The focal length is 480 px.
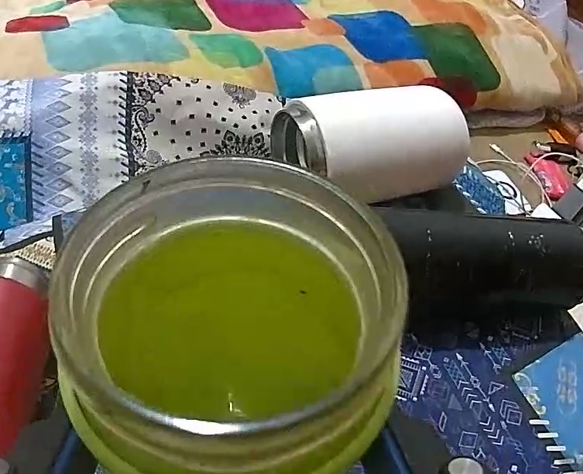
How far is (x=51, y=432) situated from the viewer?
8.1 cm

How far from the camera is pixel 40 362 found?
20.8cm

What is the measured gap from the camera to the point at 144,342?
92 millimetres

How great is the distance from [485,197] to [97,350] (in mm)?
477

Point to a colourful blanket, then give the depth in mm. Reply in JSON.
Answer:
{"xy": [231, 12], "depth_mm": 690}

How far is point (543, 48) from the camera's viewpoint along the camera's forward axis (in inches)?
34.00

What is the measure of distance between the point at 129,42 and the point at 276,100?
0.201m

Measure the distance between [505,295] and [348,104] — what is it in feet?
0.515

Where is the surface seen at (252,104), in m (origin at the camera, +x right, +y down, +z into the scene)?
(-0.045, -0.163, 0.569)

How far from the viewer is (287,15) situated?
0.730 m

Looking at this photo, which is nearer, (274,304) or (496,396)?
(274,304)

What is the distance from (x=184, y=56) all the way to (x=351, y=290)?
21.66 inches

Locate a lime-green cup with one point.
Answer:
(231, 376)

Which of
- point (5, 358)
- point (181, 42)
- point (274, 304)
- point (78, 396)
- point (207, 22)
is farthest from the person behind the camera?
point (207, 22)

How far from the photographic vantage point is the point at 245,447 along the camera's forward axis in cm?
6.3

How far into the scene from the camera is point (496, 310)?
27.8cm

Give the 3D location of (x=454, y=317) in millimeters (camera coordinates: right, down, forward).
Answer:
(106, 50, 292)

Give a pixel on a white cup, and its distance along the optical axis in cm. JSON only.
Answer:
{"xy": [378, 139], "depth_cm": 30.4}

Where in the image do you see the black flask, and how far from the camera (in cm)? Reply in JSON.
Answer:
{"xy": [494, 259], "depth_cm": 25.4}

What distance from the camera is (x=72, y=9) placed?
61.9 cm

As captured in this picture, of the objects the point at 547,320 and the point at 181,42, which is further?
the point at 181,42
